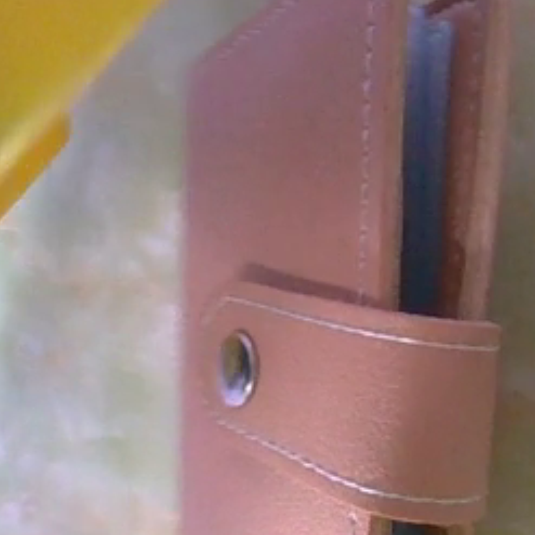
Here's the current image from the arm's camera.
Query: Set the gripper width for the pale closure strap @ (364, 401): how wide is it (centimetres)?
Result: Probably around 2.1 centimetres.
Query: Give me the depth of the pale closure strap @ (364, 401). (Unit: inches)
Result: It's 3.6 inches away.
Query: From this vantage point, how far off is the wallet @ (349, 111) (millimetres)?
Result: 98 millimetres, roughly.
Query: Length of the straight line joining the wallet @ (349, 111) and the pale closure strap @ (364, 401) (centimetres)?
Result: Straight line: 3.4 centimetres.
